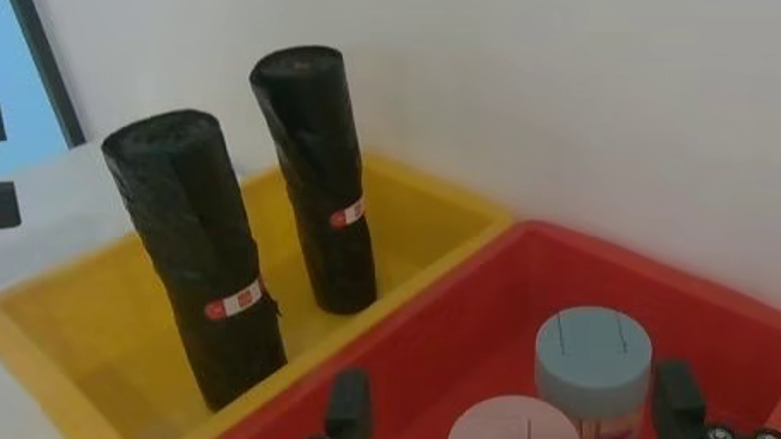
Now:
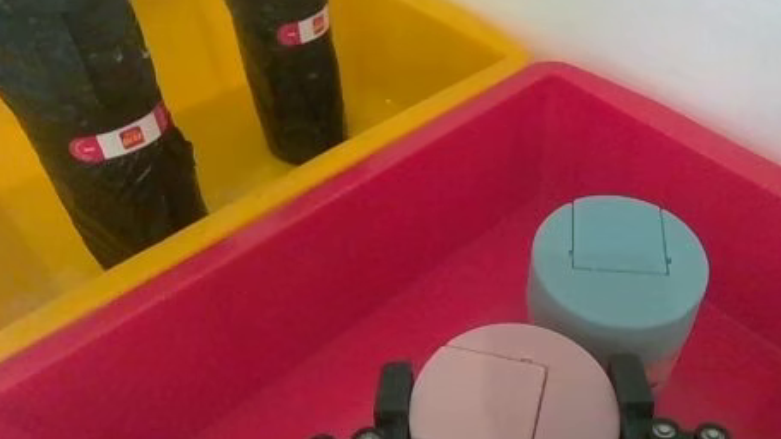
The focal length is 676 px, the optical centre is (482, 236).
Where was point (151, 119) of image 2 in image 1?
[256, 284]
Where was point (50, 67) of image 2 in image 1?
[201, 257]
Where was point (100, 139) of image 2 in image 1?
[225, 302]
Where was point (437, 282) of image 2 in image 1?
[463, 390]
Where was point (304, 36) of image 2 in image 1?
[348, 219]
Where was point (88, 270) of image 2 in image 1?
[197, 408]
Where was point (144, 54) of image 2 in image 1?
[252, 240]
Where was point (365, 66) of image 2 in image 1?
[385, 235]
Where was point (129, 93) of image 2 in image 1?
[244, 267]
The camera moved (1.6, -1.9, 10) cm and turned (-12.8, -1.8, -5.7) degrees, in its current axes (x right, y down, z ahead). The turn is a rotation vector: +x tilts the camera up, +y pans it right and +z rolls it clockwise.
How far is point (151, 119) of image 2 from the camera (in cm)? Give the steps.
Same point in image 1: (256, 284)
Lens distortion: small
Corrected for the turn = (256, 284) rotated by (12.8, 1.8, 5.7) degrees = (281, 111)
Parallax in x = 281 − 151 = 130 px
Pixels from centre = 281 − 482 = -201 px
Depth = (focal length × move right − pixels from centre × move ahead) / parallax = (676 × 1.6 − (-201) × 10) / 130 = (1081.6 − (-2010)) / 130 = 3091.6 / 130 = 23.8 cm
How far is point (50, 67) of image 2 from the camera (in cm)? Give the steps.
Same point in image 1: (201, 257)
Lens distortion: small
Corrected for the turn = (201, 257) rotated by (12.8, 1.8, 5.7) degrees = (226, 78)
Parallax in x = 226 − 50 = 176 px
Pixels from centre = 226 − 482 = -256 px
Depth = (focal length × move right − pixels from centre × move ahead) / parallax = (676 × 1.6 − (-256) × 10) / 176 = (1081.6 − (-2560)) / 176 = 3641.6 / 176 = 20.7 cm
